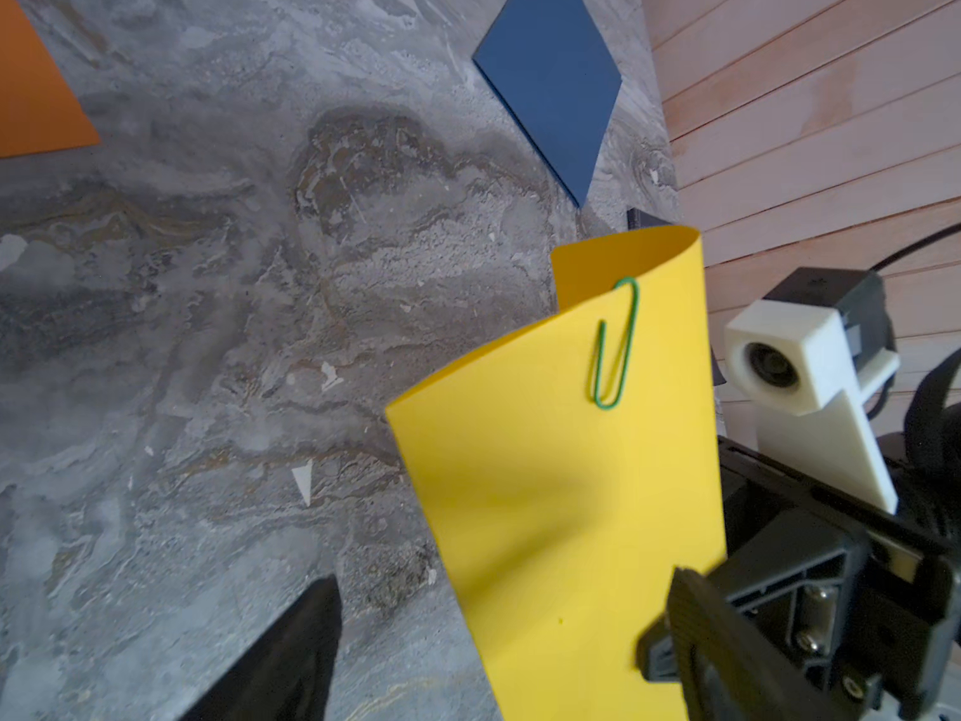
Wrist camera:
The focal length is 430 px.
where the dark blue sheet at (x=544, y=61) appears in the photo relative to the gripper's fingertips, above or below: above
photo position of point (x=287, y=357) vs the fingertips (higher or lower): higher
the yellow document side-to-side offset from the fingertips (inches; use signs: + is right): +0.6
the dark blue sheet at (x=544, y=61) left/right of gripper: right
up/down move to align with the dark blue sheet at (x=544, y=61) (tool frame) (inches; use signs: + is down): -5.1
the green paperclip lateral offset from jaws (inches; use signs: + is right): +1.1
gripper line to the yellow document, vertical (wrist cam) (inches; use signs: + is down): -0.3
